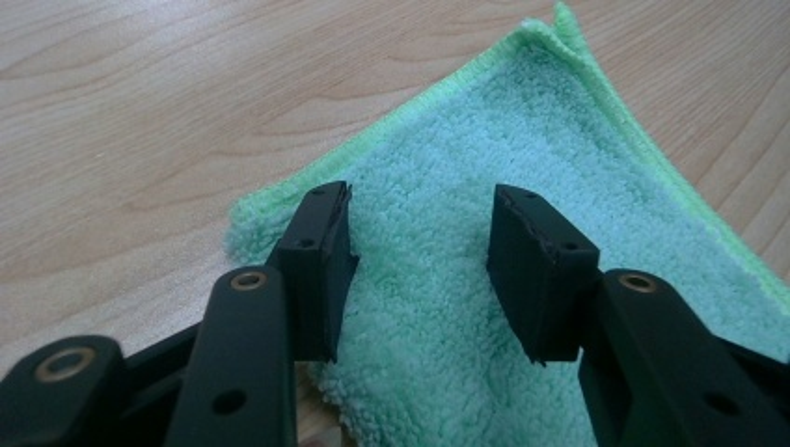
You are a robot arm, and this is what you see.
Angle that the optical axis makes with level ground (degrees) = 67°
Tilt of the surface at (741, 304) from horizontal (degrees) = 4°
